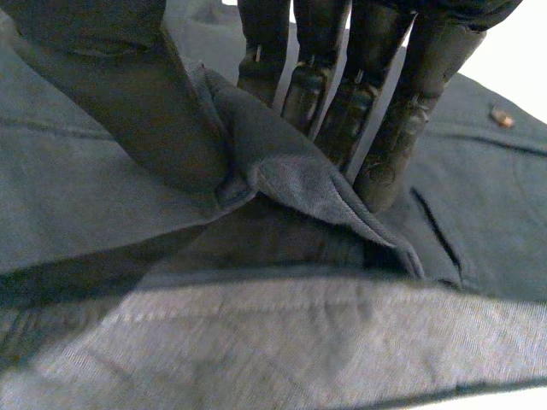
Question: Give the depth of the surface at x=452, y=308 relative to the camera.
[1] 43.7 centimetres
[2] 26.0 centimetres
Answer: 2

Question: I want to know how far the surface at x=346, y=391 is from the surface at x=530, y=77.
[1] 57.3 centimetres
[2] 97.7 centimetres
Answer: 1

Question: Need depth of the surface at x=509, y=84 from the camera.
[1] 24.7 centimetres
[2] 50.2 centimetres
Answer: 2

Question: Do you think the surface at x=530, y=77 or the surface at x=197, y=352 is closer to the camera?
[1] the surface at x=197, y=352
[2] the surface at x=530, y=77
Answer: 1

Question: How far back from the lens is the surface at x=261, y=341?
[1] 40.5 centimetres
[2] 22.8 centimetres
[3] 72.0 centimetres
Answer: 2

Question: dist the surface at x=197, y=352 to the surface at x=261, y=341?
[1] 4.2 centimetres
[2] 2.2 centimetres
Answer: 1

